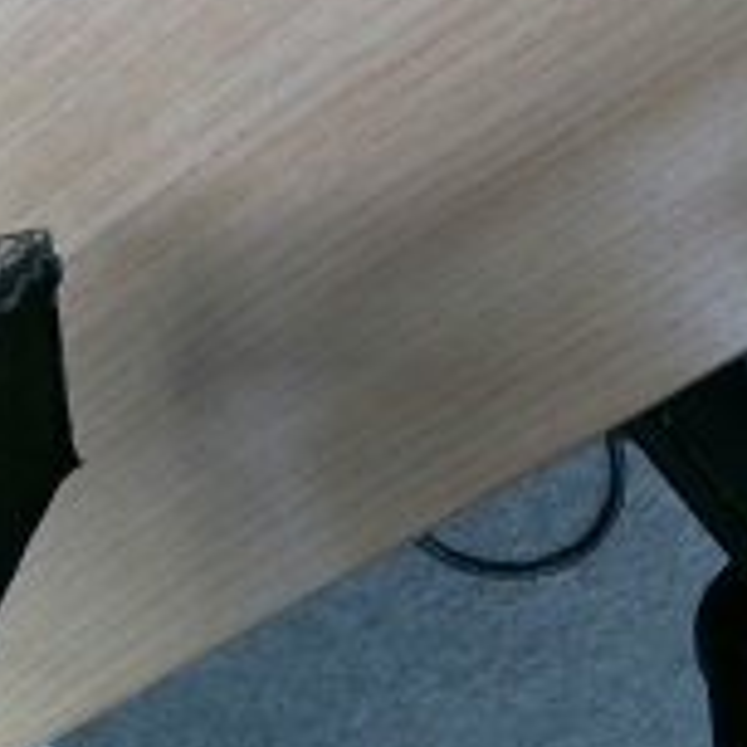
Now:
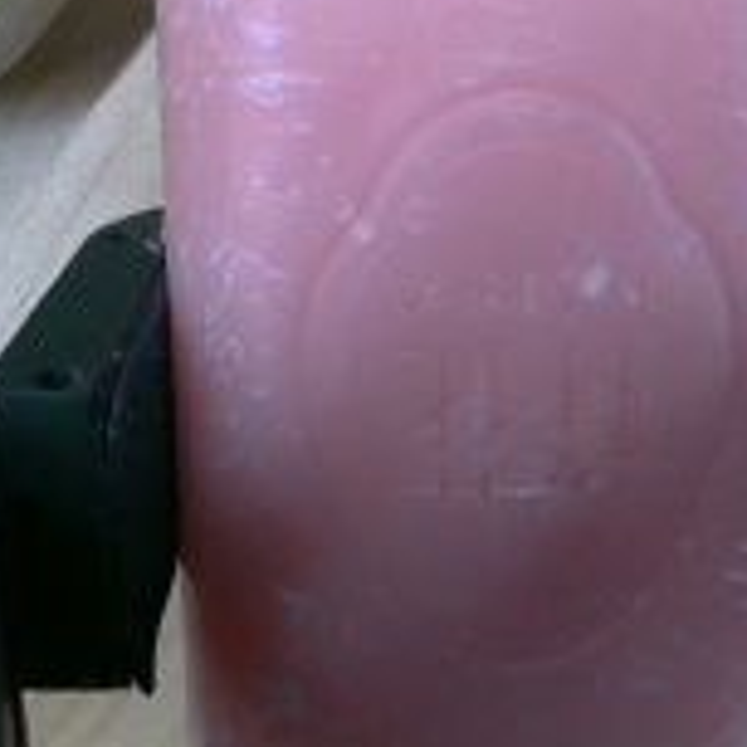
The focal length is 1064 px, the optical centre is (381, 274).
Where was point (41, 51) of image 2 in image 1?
out of view
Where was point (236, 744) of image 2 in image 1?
out of view
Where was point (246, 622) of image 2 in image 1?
moved
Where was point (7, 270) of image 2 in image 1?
out of view
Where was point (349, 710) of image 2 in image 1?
out of view
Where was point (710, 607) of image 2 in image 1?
out of view
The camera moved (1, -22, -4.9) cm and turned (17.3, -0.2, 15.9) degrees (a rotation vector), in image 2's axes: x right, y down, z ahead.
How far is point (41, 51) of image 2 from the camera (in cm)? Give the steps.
Match in image 1: out of view, so can't triangulate
Depth by eye ≈ 13.4 cm
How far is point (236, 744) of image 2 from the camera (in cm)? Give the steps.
Match in image 1: out of view, so can't triangulate
Depth by eye ≈ 7.5 cm
